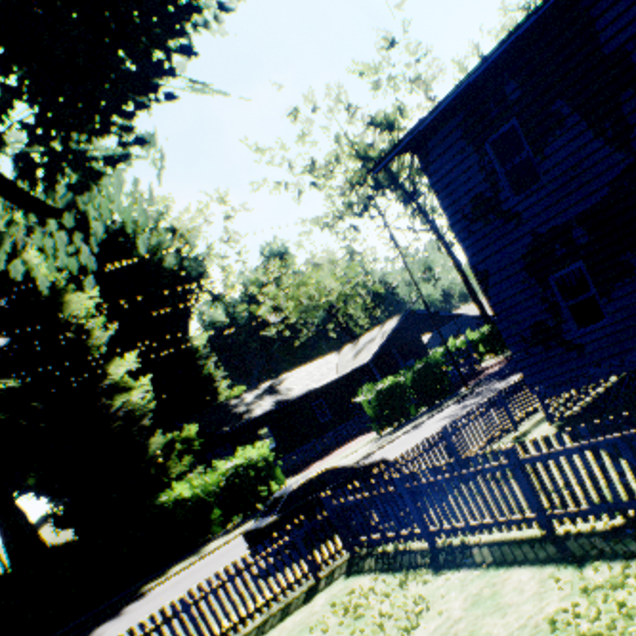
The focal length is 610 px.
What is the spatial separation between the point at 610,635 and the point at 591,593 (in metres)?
0.97

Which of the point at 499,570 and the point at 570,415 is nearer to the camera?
the point at 499,570

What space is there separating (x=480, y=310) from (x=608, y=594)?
55.7 metres

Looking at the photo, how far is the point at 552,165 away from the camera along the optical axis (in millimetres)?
13443

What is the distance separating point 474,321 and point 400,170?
693 inches

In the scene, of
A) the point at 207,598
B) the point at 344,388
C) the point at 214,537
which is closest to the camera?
the point at 207,598

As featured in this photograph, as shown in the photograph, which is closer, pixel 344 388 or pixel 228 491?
pixel 228 491

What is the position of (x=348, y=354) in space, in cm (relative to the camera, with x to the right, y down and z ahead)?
(278, 316, 5074)

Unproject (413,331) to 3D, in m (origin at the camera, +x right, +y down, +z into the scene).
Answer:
(7.58, 1.15, 47.08)

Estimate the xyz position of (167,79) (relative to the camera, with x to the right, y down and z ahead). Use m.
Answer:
(-2.72, -4.48, 13.43)

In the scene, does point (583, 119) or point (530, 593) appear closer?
point (530, 593)

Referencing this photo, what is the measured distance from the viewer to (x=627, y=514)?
726 cm

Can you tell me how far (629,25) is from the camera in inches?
452

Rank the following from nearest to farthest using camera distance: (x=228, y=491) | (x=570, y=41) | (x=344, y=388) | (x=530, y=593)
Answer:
(x=530, y=593), (x=570, y=41), (x=228, y=491), (x=344, y=388)

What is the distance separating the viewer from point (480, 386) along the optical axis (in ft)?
111

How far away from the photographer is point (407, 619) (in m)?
8.06

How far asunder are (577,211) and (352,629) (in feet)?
32.5

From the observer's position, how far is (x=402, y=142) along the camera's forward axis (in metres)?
15.1

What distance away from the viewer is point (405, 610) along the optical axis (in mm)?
8356

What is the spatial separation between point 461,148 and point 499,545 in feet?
32.8

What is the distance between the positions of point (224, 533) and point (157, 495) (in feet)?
11.2

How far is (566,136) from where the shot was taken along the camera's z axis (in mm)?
13029

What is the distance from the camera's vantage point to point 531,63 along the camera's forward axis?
43.5ft
